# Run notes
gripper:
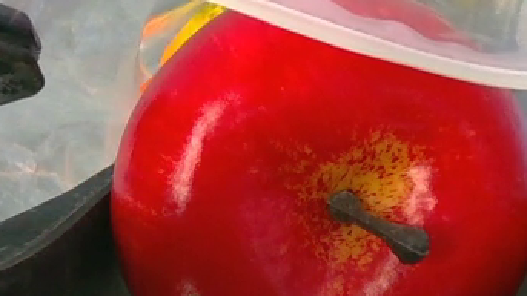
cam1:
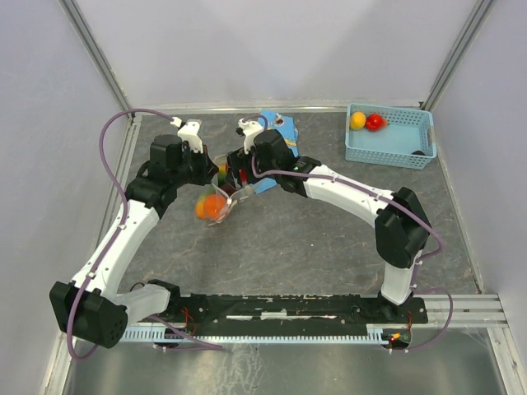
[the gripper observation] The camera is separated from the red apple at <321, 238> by 92 mm.
